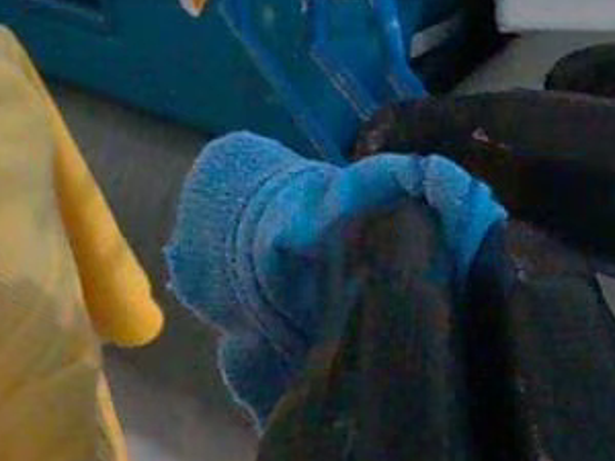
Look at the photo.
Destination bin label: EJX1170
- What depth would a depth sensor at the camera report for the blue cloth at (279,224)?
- 0.11 metres.
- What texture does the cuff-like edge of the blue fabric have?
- Fine ribbed knit
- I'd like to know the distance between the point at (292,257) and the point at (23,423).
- 0.10 metres.
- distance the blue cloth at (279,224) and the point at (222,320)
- 0.02 metres.
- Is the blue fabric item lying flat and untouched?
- No, it's being gripped
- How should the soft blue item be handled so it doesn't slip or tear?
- Grip it firmly, without yanking
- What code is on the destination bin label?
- EJX1170
